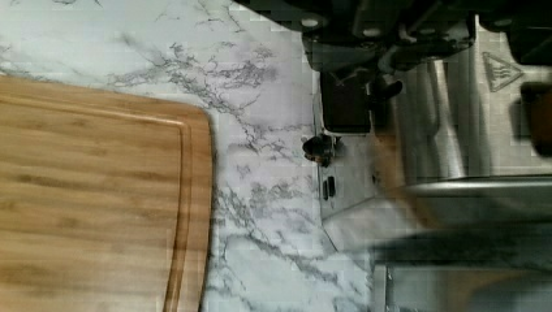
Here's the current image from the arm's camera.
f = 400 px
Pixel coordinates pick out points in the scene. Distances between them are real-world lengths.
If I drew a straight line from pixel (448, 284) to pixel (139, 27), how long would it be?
13.4 inches.
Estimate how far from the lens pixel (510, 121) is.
7.7 inches.
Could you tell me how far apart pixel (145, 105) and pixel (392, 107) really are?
8.7 inches.
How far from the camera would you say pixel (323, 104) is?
8.7 inches.
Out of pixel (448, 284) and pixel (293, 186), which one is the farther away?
Pixel (293, 186).
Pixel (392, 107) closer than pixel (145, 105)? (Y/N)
Y.
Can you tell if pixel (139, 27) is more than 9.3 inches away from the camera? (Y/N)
Y.
